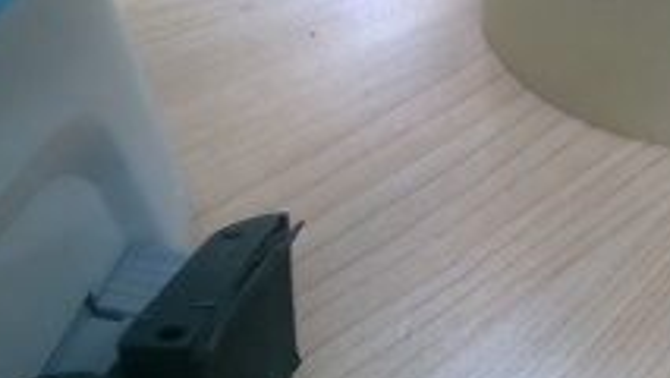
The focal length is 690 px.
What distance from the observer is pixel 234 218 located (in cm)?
19.7

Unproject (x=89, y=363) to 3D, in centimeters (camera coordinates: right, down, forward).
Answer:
(-4.6, 3.3, 13.5)

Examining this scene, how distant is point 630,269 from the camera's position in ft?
0.56

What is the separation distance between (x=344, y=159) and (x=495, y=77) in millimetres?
59

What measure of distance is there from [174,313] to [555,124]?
158 millimetres

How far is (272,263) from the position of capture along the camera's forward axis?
9.1cm

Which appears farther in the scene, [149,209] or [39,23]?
[149,209]

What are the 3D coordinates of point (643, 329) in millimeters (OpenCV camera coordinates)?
(76, 35, 159)

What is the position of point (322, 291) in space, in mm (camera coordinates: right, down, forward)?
(-3, 27, 178)

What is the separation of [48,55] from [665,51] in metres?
0.14

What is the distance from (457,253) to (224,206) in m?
0.07

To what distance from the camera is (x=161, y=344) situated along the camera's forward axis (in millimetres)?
70

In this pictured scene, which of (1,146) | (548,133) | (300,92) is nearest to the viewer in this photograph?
(1,146)

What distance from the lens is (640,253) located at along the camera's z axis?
0.567ft

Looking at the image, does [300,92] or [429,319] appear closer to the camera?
[429,319]

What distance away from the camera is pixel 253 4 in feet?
0.86

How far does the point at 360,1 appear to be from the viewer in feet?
0.84

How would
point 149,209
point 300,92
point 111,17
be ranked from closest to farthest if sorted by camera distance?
point 111,17 < point 149,209 < point 300,92

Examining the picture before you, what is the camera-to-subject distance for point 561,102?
20.7cm

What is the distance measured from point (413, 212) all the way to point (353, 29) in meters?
0.08

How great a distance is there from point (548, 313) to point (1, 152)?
12.3cm

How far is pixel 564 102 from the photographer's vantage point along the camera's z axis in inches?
8.11

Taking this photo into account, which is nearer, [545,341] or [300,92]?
[545,341]
